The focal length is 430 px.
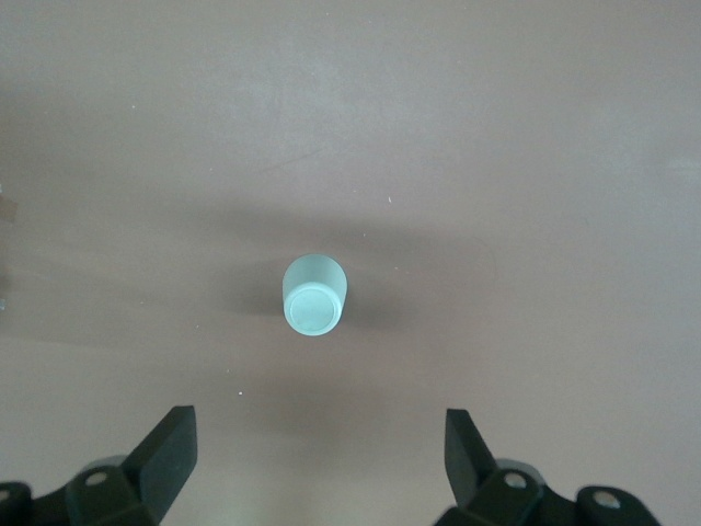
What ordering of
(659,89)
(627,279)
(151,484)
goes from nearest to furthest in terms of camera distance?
(151,484) → (659,89) → (627,279)

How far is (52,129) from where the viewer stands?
17.23 inches

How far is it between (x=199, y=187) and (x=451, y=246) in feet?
0.954

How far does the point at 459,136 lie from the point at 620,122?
7.24 inches

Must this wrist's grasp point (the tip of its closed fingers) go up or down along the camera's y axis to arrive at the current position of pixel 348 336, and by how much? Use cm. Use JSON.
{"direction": "down", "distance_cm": 2.8}

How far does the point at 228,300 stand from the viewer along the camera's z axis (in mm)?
495

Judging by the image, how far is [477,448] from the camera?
12.1 centimetres

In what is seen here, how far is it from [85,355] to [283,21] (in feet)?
1.442

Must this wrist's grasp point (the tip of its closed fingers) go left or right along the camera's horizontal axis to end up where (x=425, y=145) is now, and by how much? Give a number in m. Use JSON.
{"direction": "right", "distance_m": 0.090}

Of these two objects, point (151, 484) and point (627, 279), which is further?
point (627, 279)

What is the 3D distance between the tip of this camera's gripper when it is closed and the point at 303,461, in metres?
0.443

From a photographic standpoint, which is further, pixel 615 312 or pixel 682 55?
pixel 615 312

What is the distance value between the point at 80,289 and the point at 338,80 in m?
0.373

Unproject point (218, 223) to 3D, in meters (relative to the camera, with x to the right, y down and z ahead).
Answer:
(-0.150, -0.046, 0.472)

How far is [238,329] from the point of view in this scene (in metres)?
0.505

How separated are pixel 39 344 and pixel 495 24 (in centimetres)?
62.4

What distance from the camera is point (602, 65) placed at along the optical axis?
0.454 m

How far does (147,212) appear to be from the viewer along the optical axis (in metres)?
0.464

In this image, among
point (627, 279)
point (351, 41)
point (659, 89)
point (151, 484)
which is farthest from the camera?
point (627, 279)

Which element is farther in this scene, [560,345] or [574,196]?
[560,345]

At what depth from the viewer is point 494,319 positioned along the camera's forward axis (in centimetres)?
52.1

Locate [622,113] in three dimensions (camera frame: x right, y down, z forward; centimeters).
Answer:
(30.0, -16.9, 46.8)

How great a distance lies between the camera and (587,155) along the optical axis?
1.567ft

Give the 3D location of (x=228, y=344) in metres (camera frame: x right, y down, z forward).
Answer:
(-0.150, 0.096, 0.508)

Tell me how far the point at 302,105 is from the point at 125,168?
0.202 metres

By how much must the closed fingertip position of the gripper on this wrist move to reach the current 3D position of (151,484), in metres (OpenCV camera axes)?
(-0.047, 0.004, -0.042)

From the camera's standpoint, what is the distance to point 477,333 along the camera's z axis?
1.721 ft
